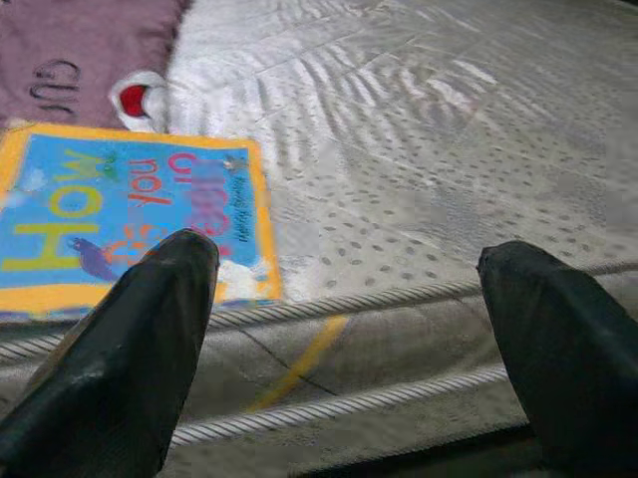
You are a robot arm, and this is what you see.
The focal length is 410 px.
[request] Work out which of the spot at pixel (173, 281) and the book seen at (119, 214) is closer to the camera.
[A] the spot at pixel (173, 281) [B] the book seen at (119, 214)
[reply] A
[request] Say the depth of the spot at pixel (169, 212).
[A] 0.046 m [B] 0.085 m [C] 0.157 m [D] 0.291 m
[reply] D
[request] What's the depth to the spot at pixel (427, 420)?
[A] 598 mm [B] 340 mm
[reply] B
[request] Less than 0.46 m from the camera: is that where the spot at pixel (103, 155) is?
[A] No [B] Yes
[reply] B
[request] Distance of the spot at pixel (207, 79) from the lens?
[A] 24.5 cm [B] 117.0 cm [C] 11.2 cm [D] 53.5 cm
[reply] D
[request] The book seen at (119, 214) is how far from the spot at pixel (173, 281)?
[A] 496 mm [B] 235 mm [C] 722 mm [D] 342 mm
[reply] B
